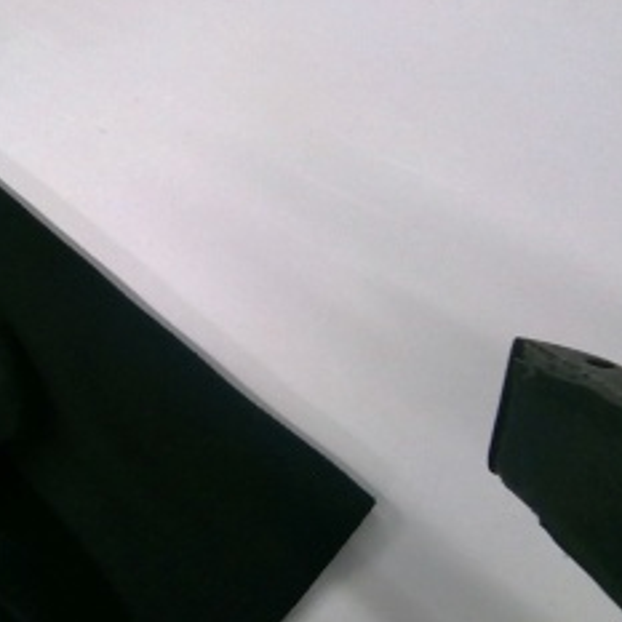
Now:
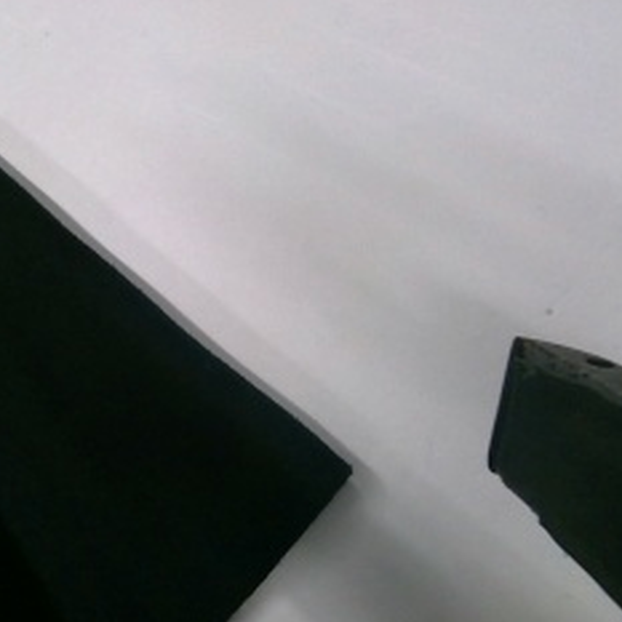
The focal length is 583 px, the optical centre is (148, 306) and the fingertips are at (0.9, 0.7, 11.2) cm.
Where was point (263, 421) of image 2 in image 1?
[300, 460]
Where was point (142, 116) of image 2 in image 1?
[190, 203]
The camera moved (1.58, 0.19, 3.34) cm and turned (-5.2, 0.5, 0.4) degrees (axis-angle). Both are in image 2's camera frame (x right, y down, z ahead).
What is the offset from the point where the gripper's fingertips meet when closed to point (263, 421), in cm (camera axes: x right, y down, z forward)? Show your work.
In image 1: (300, 460)
Lens distortion: small
With the camera's turn undone = (300, 460) rotated by (5.2, -0.5, -0.4) degrees = (293, 403)
Parallax in x = 293 − 263 = 30 px
Pixels from centre = 293 − 148 = 145 px
Depth = (focal length × move right − pixels from centre × move ahead) / parallax = (583 × 1.58 − 145 × 3.34) / 30 = (921.14 − 484.3) / 30 = 436.84 / 30 = 14.6 cm
Right of the camera = (x − centre x) × depth / focal length = (263 − 148) × 14.6 / 583 = 2.9 cm
Down from the camera = (y − centre y) × depth / focal length = (421 − 306) × 14.6 / 583 = 2.9 cm
Offset = (right, down, depth) − fingertips = (2.9, 2.9, 14.6) − (0.9, 0.7, 11.2) = (2.0, 2.2, 3.4) cm
Between the fingers? no
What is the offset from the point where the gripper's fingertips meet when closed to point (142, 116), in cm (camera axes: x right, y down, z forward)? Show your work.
In image 1: (190, 203)
Lens distortion: small
With the camera's turn undone = (190, 203) rotated by (5.2, -0.5, -0.4) degrees = (185, 147)
Parallax in x = 185 − 142 = 43 px
Pixels from centre = 185 − 148 = 37 px
Depth = (focal length × move right − pixels from centre × move ahead) / parallax = (583 × 1.58 − 37 × 3.34) / 43 = (921.14 − 123.58) / 43 = 797.56 / 43 = 18.5 cm
Right of the camera = (x − centre x) × depth / focal length = (142 − 148) × 18.5 / 583 = -0.2 cm
Down from the camera = (y − centre y) × depth / focal length = (116 − 306) × 18.5 / 583 = -6.0 cm
Offset = (right, down, depth) − fingertips = (-0.2, -6.0, 18.5) − (0.9, 0.7, 11.2) = (-1.1, -6.7, 7.3) cm
Between the fingers? no
